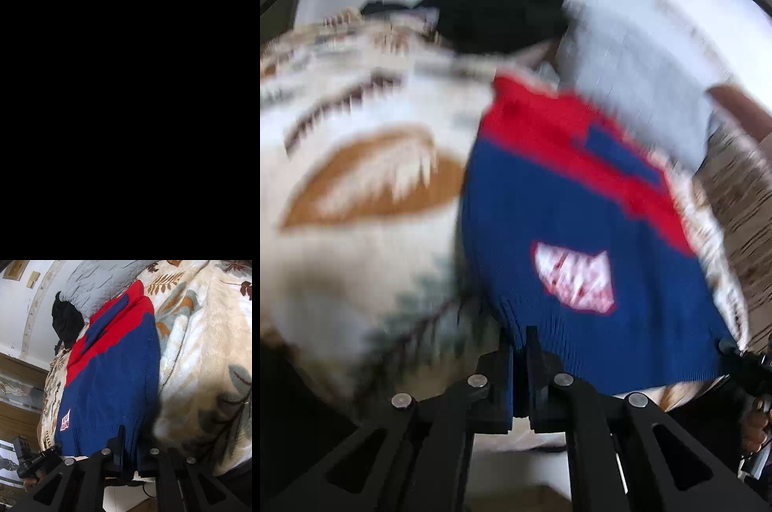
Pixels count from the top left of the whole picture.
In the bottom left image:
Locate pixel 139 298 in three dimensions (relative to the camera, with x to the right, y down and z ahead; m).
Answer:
(0.031, -0.212, 0.229)

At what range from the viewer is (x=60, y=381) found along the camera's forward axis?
0.547m

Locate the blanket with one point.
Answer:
(213, 356)

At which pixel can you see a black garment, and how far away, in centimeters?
[66, 317], 58.7 centimeters

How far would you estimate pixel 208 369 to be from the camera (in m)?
0.078

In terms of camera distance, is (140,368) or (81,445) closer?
(140,368)

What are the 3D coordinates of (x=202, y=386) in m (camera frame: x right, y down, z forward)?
(0.060, -0.001, 0.080)

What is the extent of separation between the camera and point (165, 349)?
123 mm

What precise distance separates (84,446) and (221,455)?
20.1cm

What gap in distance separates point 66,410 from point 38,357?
141.7 centimetres

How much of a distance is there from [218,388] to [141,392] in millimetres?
74

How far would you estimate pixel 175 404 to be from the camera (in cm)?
9.9

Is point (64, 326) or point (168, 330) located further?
point (64, 326)

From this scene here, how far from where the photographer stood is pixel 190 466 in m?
0.056

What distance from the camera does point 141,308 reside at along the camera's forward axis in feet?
0.682

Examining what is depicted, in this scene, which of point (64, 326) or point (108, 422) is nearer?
point (108, 422)

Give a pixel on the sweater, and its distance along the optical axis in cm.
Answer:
(114, 368), 18.4 cm

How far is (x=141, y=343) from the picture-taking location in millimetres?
151

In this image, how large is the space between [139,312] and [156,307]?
0.129ft

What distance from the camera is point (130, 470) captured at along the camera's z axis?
0.084 m
